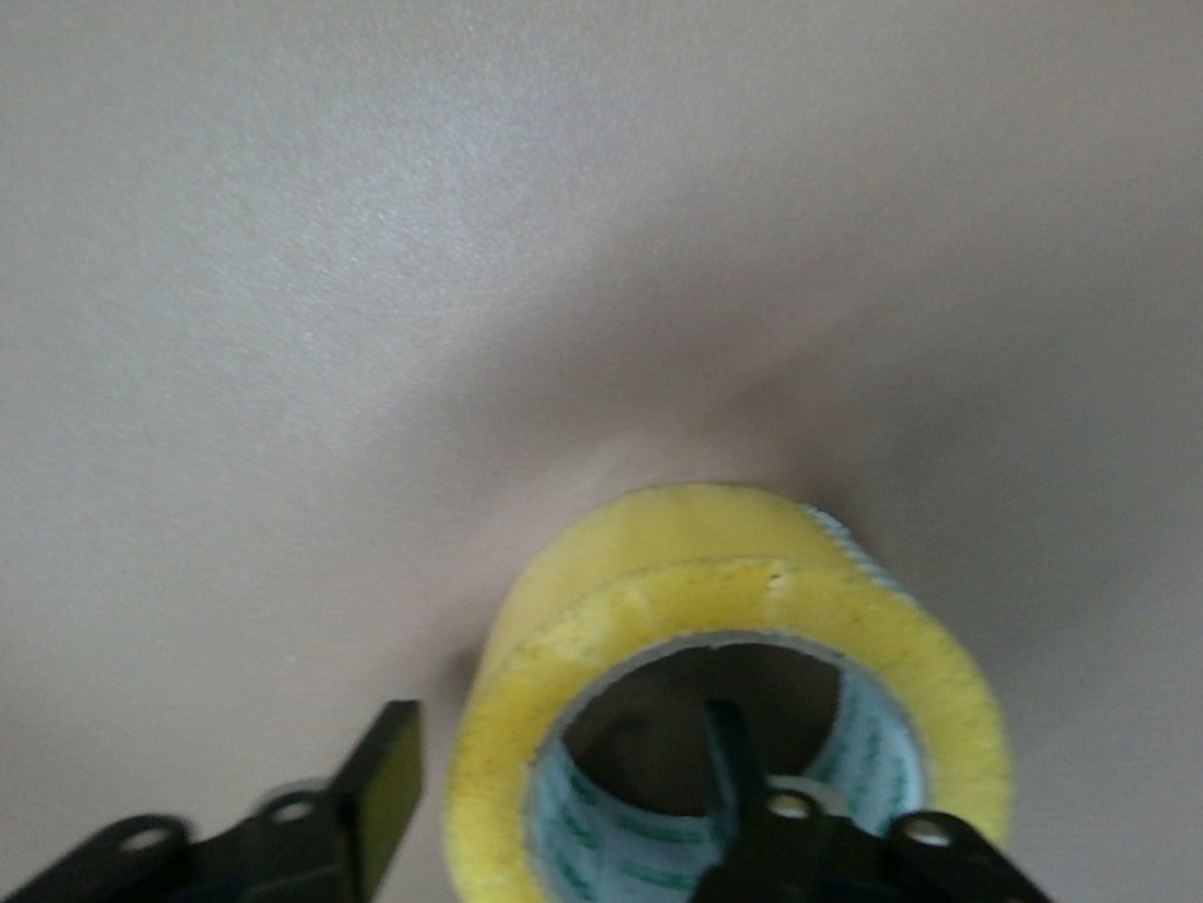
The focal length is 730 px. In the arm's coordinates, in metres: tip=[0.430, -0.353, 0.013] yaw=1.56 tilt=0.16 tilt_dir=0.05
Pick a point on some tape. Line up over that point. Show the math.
Tape: at (673, 569)
Going straight down, the gripper lands at: (561, 735)
Offset right in the image ≈ 0.021 m
Offset up in the image ≈ 0.054 m
Image right, in the arm's axes = (cos(yaw), sin(yaw)) = (cos(1.56), sin(1.56)) = (0.011, 1.000)
Image up, in the arm's axes = (-sin(yaw), cos(yaw)) = (-1.000, 0.011)
Move = offset right × image right + offset up × image up = 0.021 × (0.011, 1.000) + 0.054 × (-1.000, 0.011) = (-0.054, 0.022) m
Target = tip + move = (0.430, -0.353) + (-0.054, 0.022) = (0.376, -0.331) m
Length of the move = √((-0.054)² + 0.022²) = 0.058 m
Lined up already (within 0.02 m)? 0.058 ≥ 0.02, so no
